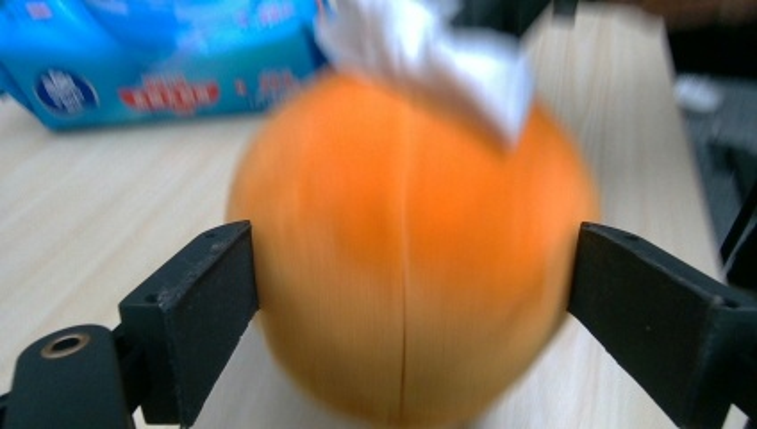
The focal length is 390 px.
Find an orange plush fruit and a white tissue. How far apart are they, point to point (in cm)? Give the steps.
Orange plush fruit: at (416, 218), depth ≈ 7.7 cm
White tissue: at (390, 40), depth ≈ 9.4 cm
Difference across the image ≈ 4.4 cm
Depth difference = 9.4 - 7.7 = 1.7 cm
Distance = sqrt(difference across the image^2 + depth difference^2) = sqrt(4.4^2 + 1.7^2) = 4.7 cm
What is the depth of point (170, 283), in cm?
6.4
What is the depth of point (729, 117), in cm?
135.2
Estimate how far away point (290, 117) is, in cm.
9.1
